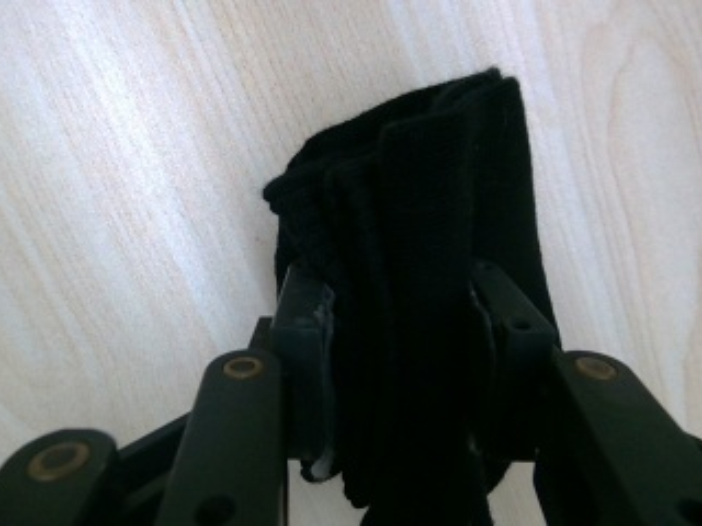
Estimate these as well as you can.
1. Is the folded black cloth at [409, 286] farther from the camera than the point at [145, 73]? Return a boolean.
false
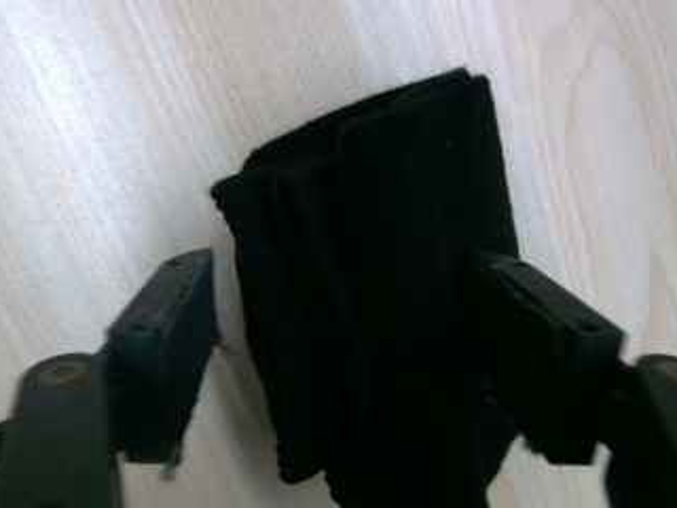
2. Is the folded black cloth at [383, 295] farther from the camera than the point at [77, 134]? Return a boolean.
false
